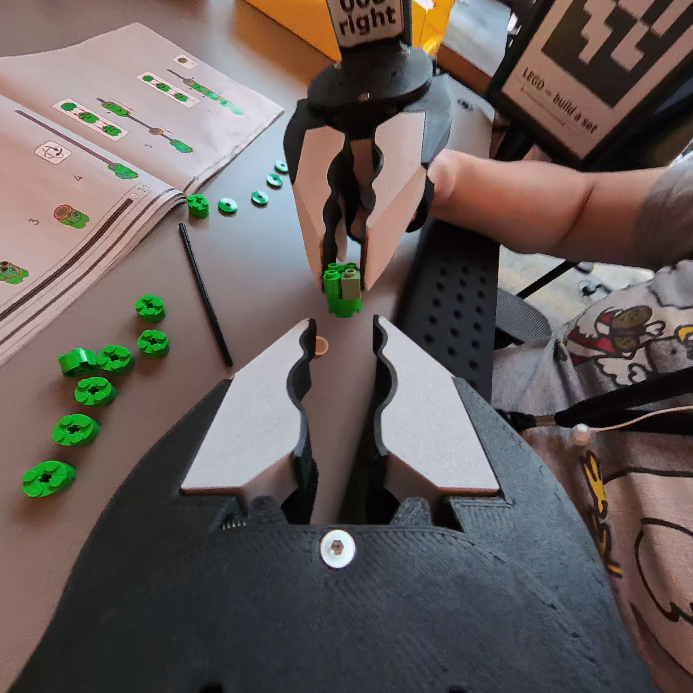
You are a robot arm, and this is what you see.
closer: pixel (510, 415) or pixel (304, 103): pixel (304, 103)
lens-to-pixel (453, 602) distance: 44 mm
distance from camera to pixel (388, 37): 171 mm
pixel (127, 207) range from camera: 212 mm
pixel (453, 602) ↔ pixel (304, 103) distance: 235 mm
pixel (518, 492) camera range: 62 mm
